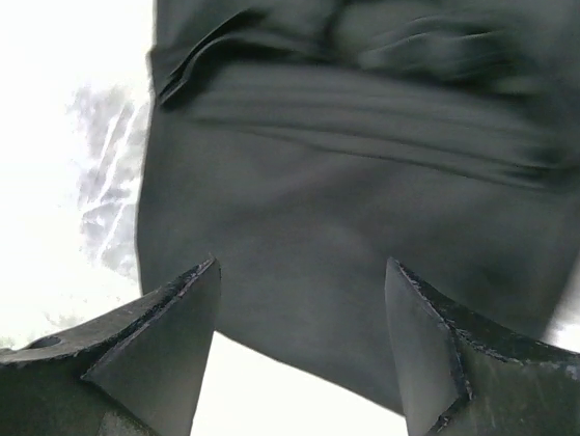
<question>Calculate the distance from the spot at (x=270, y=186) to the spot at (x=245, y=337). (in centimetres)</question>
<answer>10.1 cm</answer>
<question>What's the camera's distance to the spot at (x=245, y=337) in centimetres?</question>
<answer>25.8 cm</answer>
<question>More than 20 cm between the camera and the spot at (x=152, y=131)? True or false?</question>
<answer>true</answer>
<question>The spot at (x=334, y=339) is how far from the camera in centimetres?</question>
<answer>22.6 cm</answer>
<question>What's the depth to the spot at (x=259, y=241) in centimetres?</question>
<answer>23.3 cm</answer>
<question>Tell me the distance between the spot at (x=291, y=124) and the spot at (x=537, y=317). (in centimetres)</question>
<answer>14.5 cm</answer>
